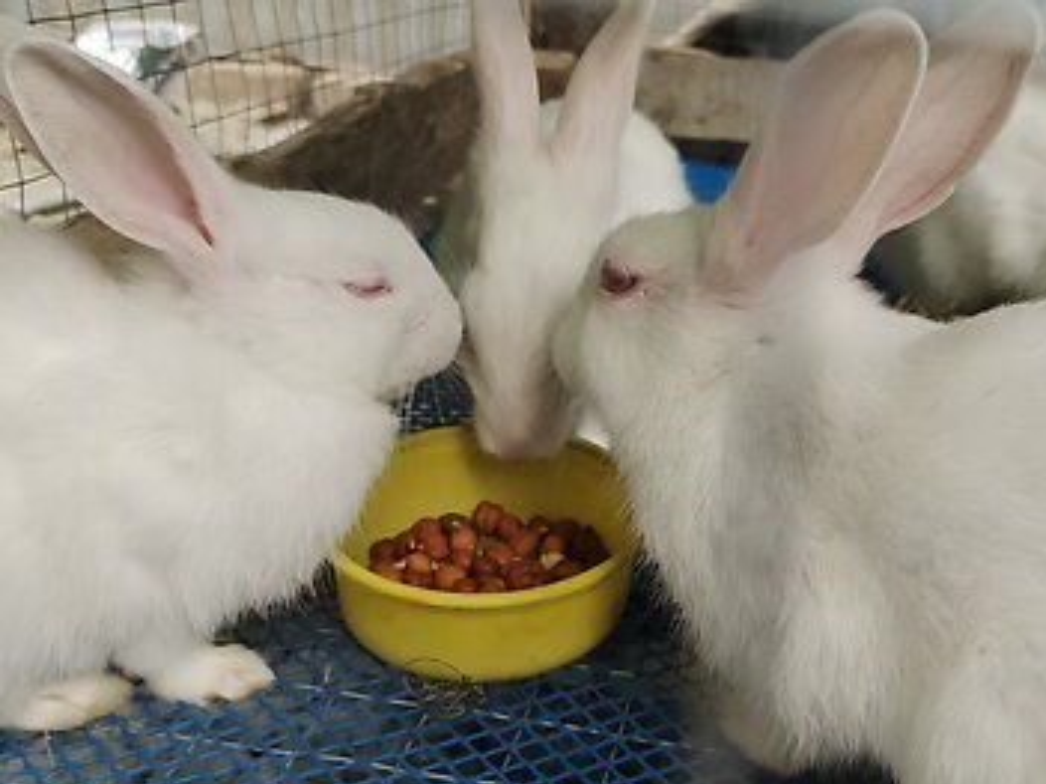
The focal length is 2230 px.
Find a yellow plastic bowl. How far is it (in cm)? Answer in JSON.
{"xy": [487, 615], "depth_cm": 92.7}
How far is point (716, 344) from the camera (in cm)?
86.4
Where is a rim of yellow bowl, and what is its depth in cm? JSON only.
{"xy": [487, 597], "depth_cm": 92.1}
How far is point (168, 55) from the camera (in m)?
1.235
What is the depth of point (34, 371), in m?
0.859
